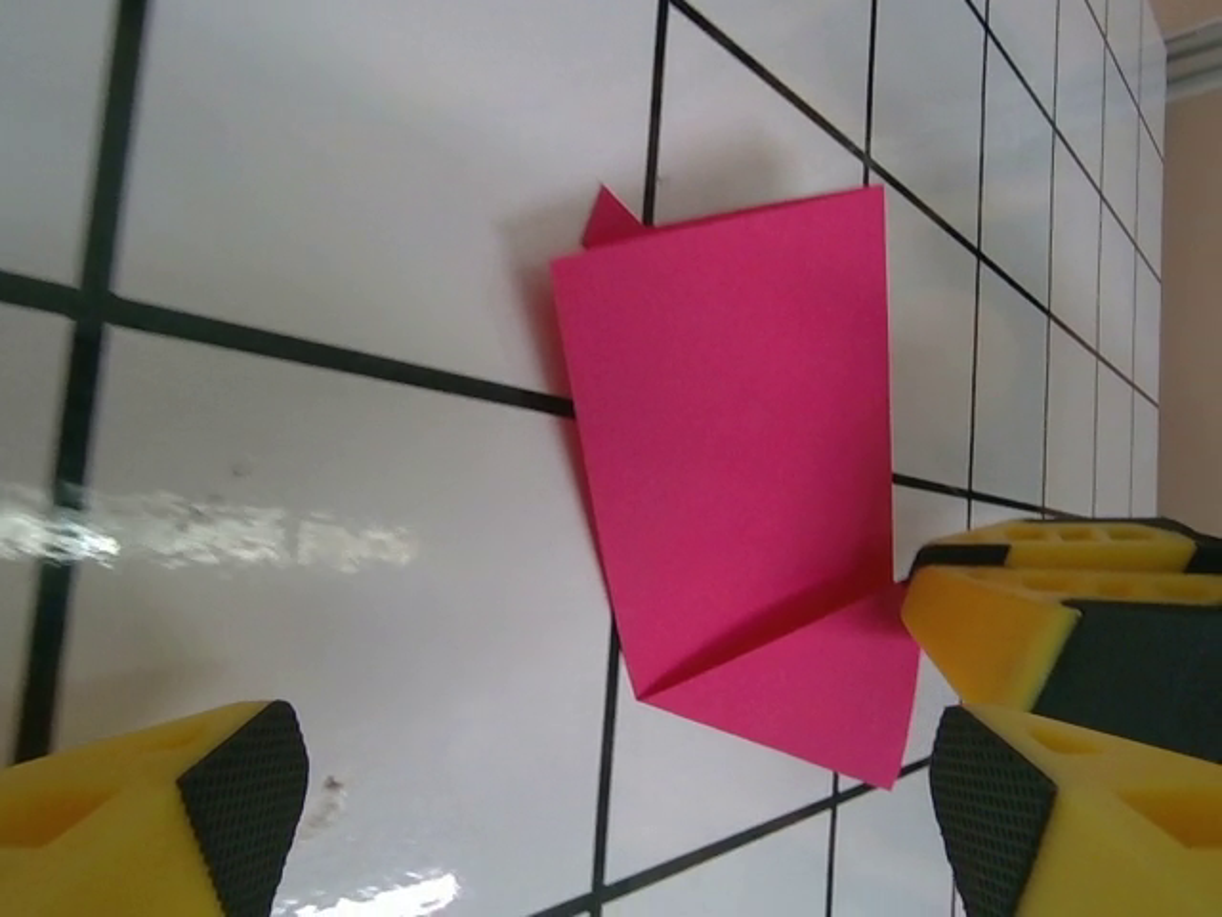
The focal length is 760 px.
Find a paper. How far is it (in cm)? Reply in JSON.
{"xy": [722, 339], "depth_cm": 16.2}
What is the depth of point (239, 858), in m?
0.08
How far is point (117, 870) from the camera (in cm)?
6.1
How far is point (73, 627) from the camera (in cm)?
9.3
